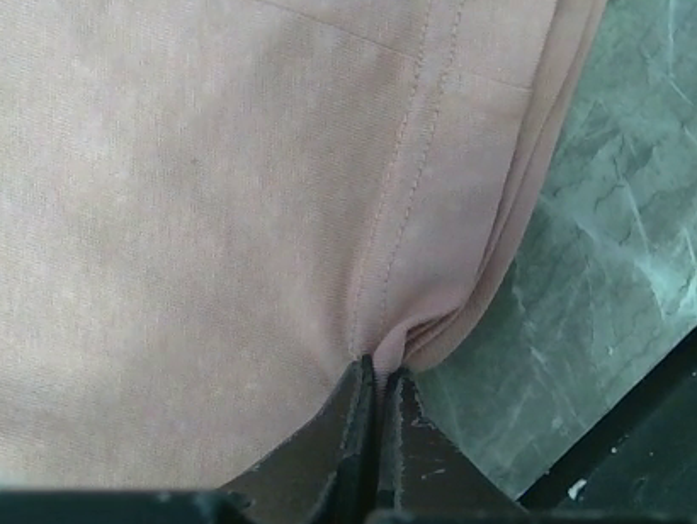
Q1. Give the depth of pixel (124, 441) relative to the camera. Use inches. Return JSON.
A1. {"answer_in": 6}

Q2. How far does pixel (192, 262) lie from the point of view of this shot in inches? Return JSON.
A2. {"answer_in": 6}

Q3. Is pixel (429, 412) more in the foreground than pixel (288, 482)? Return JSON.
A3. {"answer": false}

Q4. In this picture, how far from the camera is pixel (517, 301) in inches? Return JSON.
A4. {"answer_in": 6}

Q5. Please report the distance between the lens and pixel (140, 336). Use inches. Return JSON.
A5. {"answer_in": 6}

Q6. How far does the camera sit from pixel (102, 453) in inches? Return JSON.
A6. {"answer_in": 6}

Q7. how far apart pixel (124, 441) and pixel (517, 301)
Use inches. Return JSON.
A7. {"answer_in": 4}

